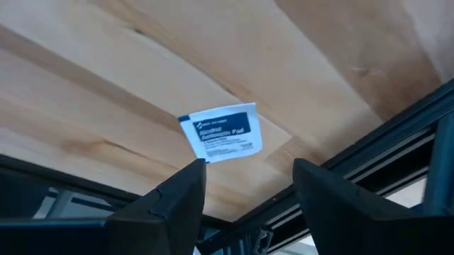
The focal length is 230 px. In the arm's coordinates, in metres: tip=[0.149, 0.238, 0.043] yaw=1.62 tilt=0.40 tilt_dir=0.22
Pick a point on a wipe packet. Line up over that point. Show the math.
Wipe packet: at (221, 128)
Going straight down, the gripper lands at: (242, 101)
Error right in the picture ≈ -0.014 m
Error up in the picture ≈ -0.022 m
Picture right, in the arm's axes = (cos(yaw), sin(yaw)) = (cos(1.62), sin(1.62)) = (-0.049, 0.999)
Picture up, in the arm's axes = (-sin(yaw), cos(yaw)) = (-0.999, -0.049)
Move = error right · picture right + error up · picture up = -0.014 · (-0.049, 0.999) + (-0.022) · (-0.999, -0.049) = (0.023, -0.013) m
Target = tip + move = (0.149, 0.238) + (0.023, -0.013) = (0.172, 0.225) m
Distance to move = √(0.023² + (-0.013)²) = 0.026 m
Lined up already (within 0.02 m)? 0.026 ≥ 0.02, so no
